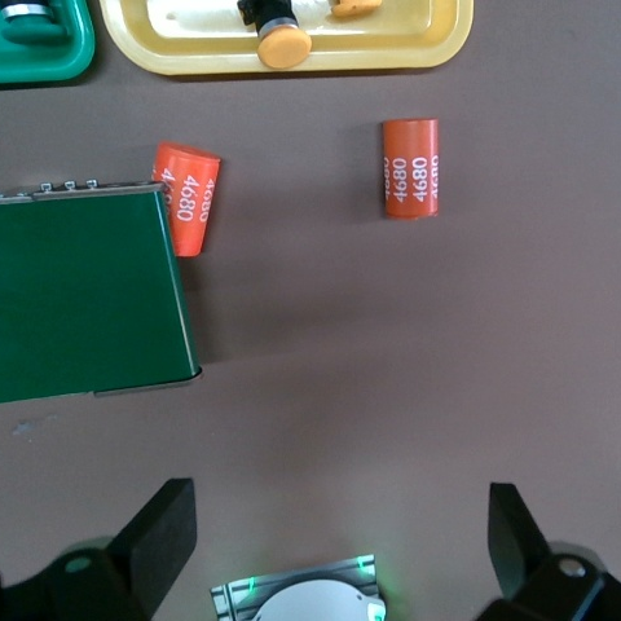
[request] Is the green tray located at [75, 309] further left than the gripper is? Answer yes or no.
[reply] yes
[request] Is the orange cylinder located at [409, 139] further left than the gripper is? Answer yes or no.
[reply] no
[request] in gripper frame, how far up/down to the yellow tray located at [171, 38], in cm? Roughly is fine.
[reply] The gripper should go 24 cm up.
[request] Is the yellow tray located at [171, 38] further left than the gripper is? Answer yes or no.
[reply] yes
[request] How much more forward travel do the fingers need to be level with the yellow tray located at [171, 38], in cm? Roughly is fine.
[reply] It's 24 cm.
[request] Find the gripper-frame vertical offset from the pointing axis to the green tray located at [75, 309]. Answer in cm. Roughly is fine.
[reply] The gripper should go 4 cm up.
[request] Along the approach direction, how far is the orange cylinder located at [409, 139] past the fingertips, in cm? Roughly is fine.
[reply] Roughly 26 cm.
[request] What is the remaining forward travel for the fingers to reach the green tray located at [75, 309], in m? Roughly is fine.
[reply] The green tray located at [75, 309]: 0.21 m.
